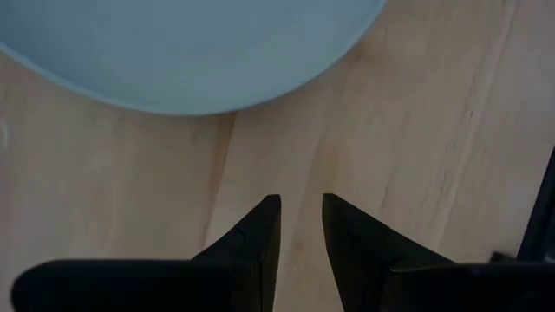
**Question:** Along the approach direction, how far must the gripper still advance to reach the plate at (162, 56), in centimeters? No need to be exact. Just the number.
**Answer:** 5

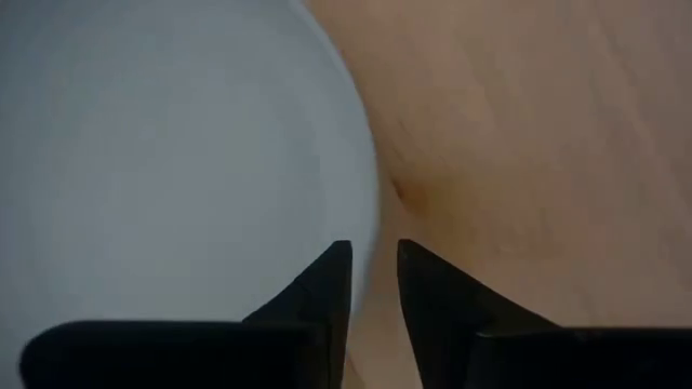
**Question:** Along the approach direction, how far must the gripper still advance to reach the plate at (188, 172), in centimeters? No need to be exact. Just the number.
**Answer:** 5

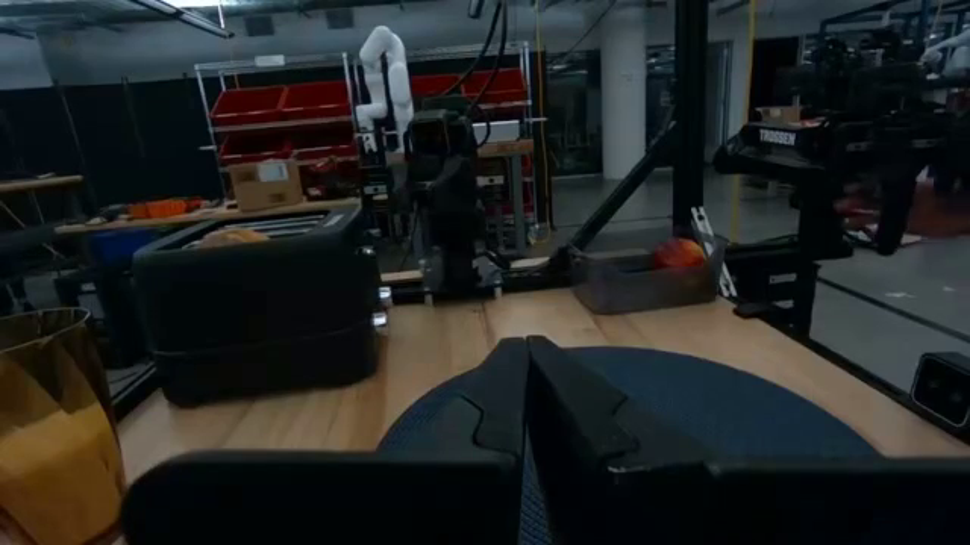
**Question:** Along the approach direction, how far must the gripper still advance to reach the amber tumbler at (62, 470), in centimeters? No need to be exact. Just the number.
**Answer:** 17

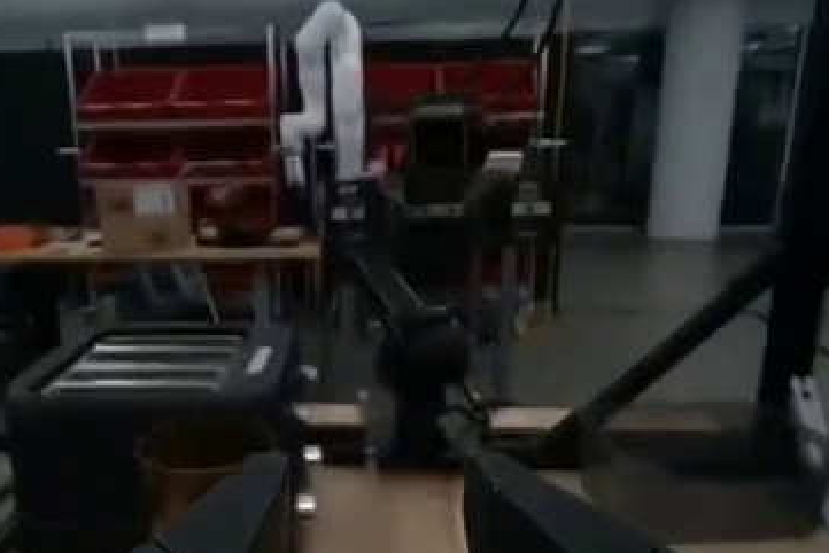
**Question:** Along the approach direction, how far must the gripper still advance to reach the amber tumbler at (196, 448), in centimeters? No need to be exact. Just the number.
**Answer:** 37

